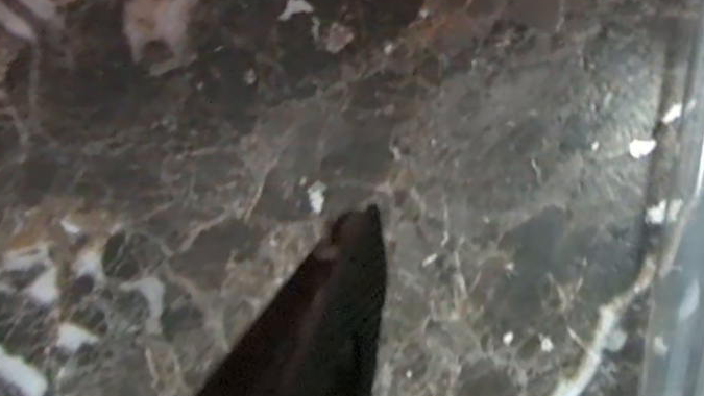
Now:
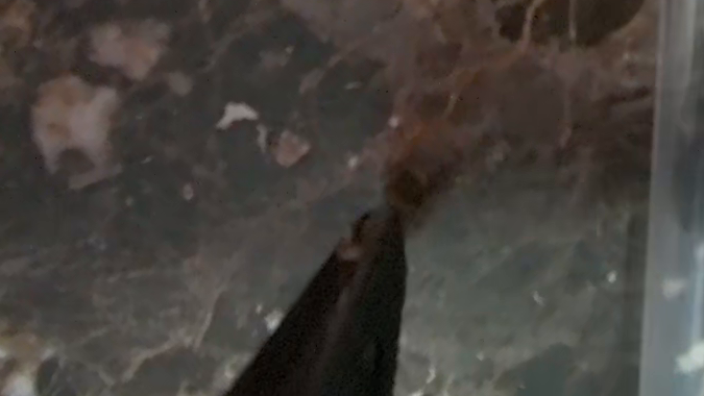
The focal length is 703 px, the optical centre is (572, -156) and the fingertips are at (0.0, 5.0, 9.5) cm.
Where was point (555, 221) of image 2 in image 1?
[551, 97]
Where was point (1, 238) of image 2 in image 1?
[86, 121]
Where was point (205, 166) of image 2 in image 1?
[266, 53]
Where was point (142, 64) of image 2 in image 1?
out of view
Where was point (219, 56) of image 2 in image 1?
out of view
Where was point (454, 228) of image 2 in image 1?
[469, 105]
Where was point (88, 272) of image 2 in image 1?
[158, 151]
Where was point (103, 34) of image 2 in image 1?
out of view
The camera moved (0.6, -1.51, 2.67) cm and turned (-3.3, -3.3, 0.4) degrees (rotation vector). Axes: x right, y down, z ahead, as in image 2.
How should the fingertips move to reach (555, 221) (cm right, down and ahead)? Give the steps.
Same point in image 1: (551, 97)
Lens distortion: small
With the camera's turn undone = (551, 97) rotated by (3.3, 3.3, -0.4) degrees = (593, 52)
Shift in y = 52 - 221 = -169 px
Pixels from centre = 52 - (-156) = 208 px
Depth = (focal length * move down - pixels from centre * move ahead) / shift = (703 * (-1.51) - 208 * 2.67) / (-169) = (-1061.53 - 555.36) / (-169) = -1616.89 / (-169) = 9.6 cm
Right of the camera ≈ -0.2 cm
Down from the camera ≈ 4.8 cm
From the fingertips = (right, down, depth) - fingertips = (-0.2, 4.8, 9.6) - (0.0, 5.0, 9.5) = (-0.2, -0.2, 0.1) cm
Would the fingertips close on that exact spot? yes
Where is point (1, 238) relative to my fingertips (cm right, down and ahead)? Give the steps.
Same point in image 1: (86, 121)
Lens distortion: small
With the camera's turn undone = (86, 121) rotated by (3.3, 3.3, -0.4) degrees = (154, 69)
Shift in y = 69 - 238 = -169 px
Pixels from centre = 69 - (-156) = 225 px
Depth = (focal length * move down - pixels from centre * move ahead) / shift = (703 * (-1.51) - 225 * 2.67) / (-169) = (-1061.53 - 600.75) / (-169) = -1662.28 / (-169) = 9.8 cm
Right of the camera ≈ -8.0 cm
Down from the camera ≈ 5.2 cm
From the fingertips = (right, down, depth) - fingertips = (-8.0, 5.2, 9.8) - (0.0, 5.0, 9.5) = (-8.0, 0.2, 0.3) cm
Would the fingertips close on that exact spot? no
